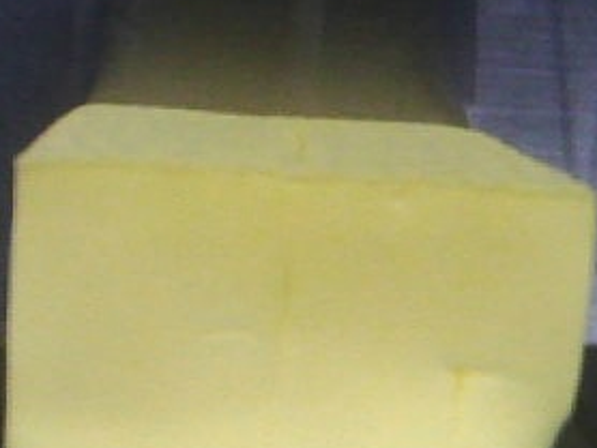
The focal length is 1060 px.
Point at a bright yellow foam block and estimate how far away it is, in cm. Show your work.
Position in the image: (297, 333)
Edge pixels: (8, 393), (564, 415)
Apparent span = √((564 - 8)² + (415 - 393)²) = 556 px
Physical span ≈ 5.1 cm
Distance from the camera = focal length × physical span / apparent span = 1060 × 5.1 / 556 = 9.7 cm
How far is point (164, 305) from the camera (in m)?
0.095
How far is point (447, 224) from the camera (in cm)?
9.7
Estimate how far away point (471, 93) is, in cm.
17.0
